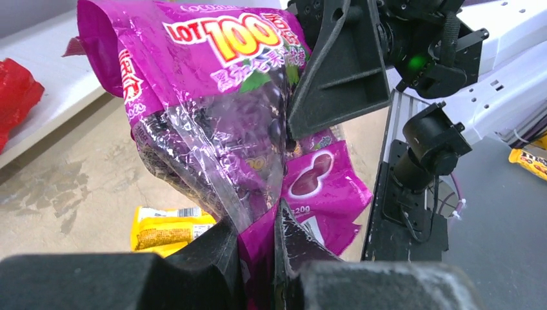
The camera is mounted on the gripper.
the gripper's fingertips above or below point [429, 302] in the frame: Above.
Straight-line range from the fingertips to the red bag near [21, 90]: 36.0 centimeters.
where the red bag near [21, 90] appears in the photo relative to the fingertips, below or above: Above.
